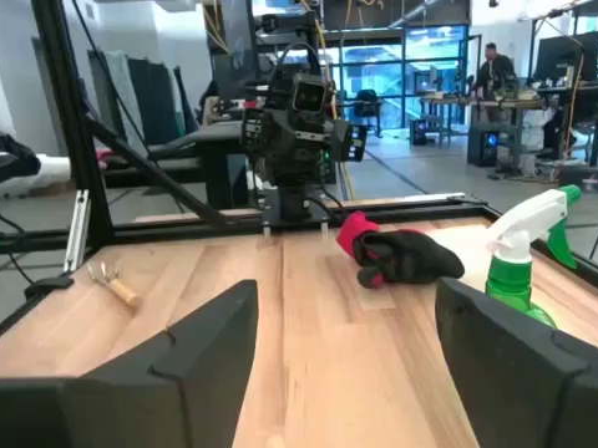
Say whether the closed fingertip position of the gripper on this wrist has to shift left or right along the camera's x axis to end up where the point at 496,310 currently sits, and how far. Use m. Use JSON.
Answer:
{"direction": "right", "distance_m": 0.027}

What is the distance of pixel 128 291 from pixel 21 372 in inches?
5.72

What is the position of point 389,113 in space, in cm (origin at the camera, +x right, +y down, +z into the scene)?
(123.6, -150.5, 547.6)

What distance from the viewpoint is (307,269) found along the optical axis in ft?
1.95

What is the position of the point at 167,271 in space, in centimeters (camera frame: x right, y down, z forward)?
(-20.0, 7.3, 62.2)

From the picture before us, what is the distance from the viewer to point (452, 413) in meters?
0.32

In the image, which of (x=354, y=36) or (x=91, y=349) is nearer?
(x=91, y=349)

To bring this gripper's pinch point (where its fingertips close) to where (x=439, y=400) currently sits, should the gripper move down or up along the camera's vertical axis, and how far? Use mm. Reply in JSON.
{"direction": "down", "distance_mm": 128}

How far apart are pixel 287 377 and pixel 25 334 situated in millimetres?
328

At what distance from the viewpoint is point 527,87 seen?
4428mm

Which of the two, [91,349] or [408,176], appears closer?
[91,349]

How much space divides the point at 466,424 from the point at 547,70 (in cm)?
496.3

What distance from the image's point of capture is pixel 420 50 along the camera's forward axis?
17.136 feet

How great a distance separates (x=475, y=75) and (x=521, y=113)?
0.86 m

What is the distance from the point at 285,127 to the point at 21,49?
4957 millimetres

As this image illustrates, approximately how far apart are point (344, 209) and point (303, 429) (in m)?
0.54

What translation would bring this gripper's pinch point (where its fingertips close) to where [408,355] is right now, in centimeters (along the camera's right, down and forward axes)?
(9.3, 10.9, 28.1)

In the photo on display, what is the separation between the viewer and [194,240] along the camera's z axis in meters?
0.75

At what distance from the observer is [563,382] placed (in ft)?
0.19

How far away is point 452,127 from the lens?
570.3 centimetres

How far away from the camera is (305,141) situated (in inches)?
23.18

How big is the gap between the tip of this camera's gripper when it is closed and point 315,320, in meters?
0.37

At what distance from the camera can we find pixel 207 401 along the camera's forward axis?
6.7cm

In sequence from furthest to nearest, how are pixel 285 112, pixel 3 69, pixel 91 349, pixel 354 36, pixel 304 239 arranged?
1. pixel 354 36
2. pixel 3 69
3. pixel 304 239
4. pixel 285 112
5. pixel 91 349

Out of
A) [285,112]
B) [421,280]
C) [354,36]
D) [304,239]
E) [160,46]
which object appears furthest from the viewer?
[354,36]

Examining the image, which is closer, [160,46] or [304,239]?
[304,239]

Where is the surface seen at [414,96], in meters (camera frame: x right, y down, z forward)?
(1.552, -1.716, 5.374)
